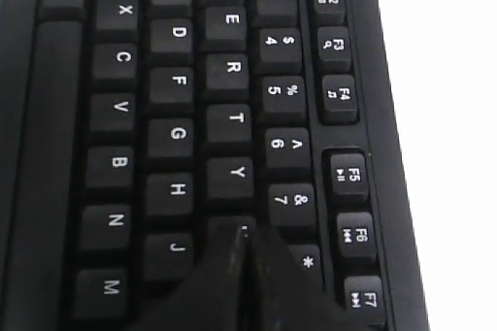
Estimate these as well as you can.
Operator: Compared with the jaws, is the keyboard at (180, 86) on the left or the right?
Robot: left
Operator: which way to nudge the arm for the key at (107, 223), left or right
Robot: left
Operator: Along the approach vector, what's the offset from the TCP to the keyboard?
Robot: about 58mm
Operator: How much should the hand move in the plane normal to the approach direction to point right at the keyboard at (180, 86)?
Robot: left 22mm / up 37mm
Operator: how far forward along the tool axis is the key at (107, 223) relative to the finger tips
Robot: about 29mm
